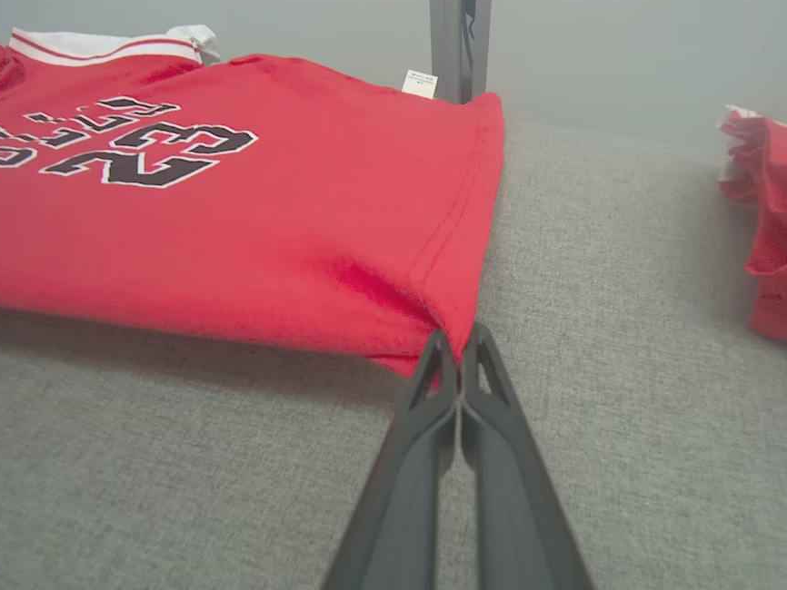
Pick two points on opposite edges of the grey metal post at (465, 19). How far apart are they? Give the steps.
Actual size ≈ 6.7 cm
Edges: (430, 19), (489, 19)
Apparent size = 489 - 430 = 59 px
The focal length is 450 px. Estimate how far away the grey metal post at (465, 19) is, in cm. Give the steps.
Depth = focal length · actual size / apparent size = 450 · 6.7 / 59 = 51.1 cm
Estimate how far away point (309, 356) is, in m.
0.16
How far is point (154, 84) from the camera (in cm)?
30.7
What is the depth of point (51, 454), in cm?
13.4
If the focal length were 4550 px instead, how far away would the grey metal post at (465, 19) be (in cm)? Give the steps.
Depth = focal length · actual size / apparent size = 4550 · 6.7 / 59 = 516.7 cm
